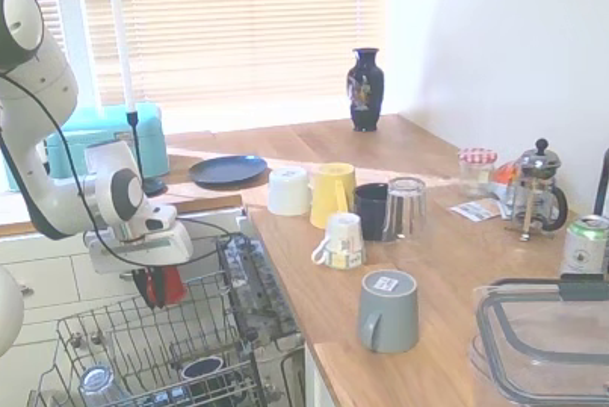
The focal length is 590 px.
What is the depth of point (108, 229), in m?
1.093
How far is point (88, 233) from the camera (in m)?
1.141
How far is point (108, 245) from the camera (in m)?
1.133
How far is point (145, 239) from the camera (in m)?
1.117
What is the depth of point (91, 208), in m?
0.962
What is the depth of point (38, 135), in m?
0.837
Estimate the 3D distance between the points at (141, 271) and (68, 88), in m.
0.463
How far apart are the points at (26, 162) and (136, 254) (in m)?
0.314
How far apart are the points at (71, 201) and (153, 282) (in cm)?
27.3
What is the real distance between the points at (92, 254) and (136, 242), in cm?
9.5
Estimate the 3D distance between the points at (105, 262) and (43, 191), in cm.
25.8
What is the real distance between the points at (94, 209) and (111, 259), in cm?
20.3
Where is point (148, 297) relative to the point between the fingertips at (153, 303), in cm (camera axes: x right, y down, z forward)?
-0.6, -1.4, -1.5
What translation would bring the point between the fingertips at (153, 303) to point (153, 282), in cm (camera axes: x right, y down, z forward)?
0.6, -4.6, -3.0
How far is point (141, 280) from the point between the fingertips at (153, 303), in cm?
6.2
